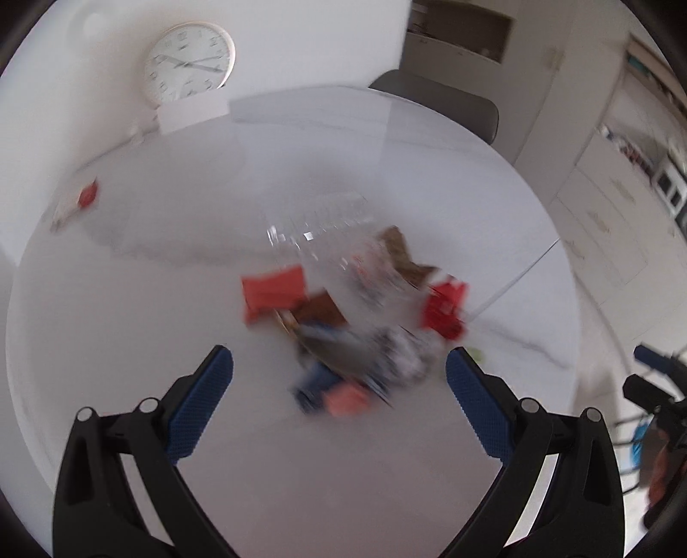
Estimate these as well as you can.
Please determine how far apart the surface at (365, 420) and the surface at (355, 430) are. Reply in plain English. The direct distance between the surface at (365, 420) and the surface at (355, 430) works out to 1.4cm.
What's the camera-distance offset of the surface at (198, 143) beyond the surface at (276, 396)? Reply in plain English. Depth-wise, the surface at (198, 143) exceeds the surface at (276, 396) by 23.8cm.
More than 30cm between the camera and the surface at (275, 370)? No
